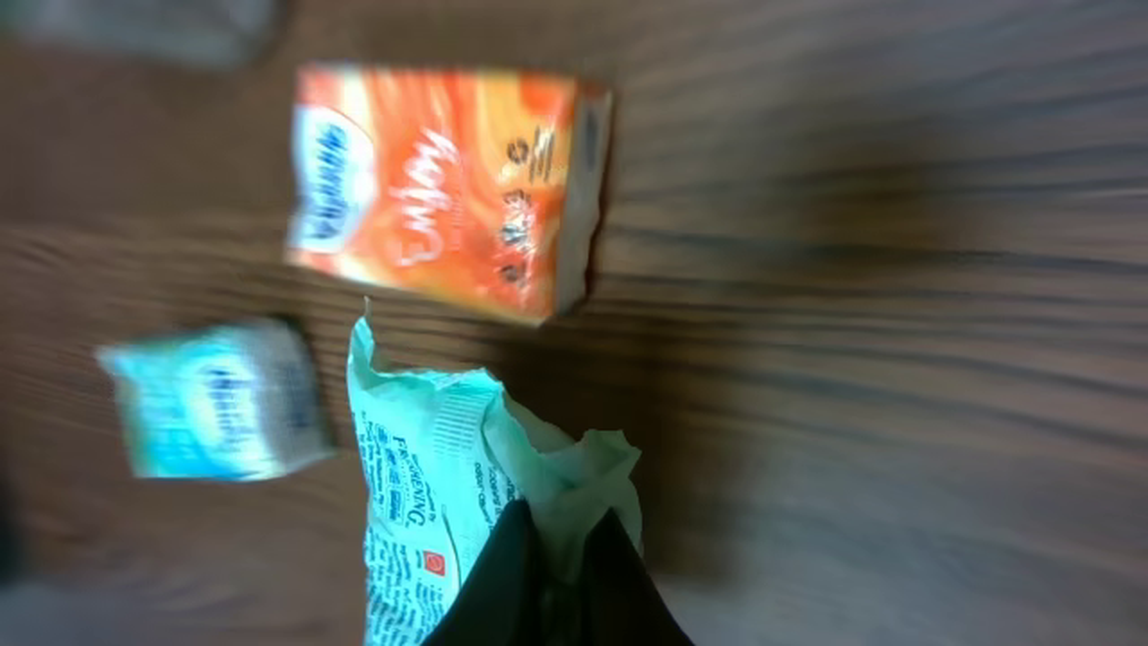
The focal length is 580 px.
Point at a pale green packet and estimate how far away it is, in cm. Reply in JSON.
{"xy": [217, 397], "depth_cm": 18.4}
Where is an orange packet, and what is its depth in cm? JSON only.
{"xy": [452, 158], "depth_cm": 12.5}
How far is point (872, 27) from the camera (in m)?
0.110
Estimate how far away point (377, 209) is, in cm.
13.7
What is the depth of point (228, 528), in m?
0.250
